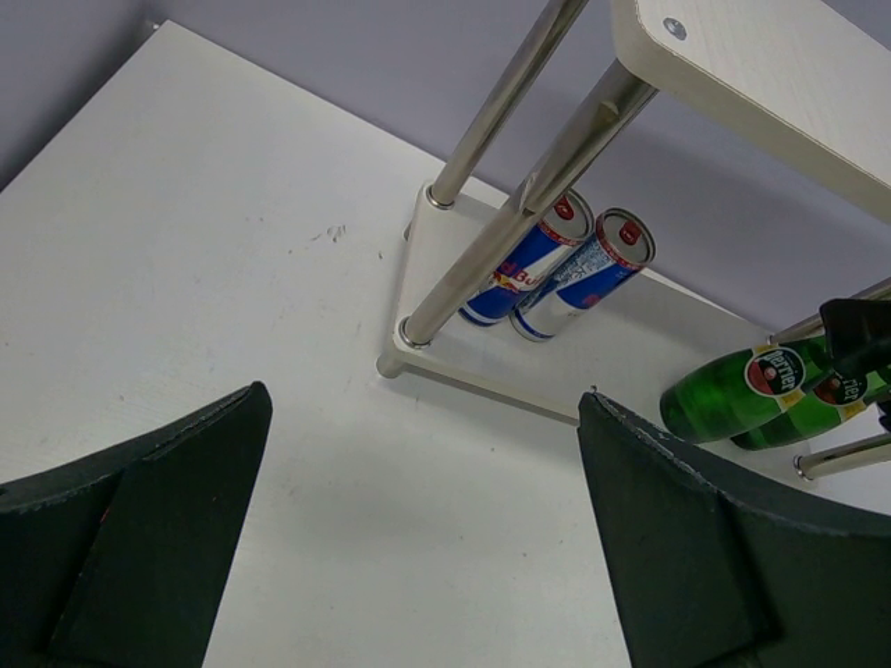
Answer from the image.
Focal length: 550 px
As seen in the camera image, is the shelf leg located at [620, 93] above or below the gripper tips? The shelf leg located at [620, 93] appears above the gripper tips in the camera image.
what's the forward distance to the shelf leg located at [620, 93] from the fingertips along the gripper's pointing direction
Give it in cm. Roughly 15.9 cm ahead of the tips.
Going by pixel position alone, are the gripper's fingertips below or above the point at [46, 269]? In the image, the gripper's fingertips are below the point at [46, 269].
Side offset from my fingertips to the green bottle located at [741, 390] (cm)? Around 25.3 cm to the right.
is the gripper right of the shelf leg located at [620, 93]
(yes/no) No.
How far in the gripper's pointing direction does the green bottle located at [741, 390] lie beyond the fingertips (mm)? Looks like 177 mm.
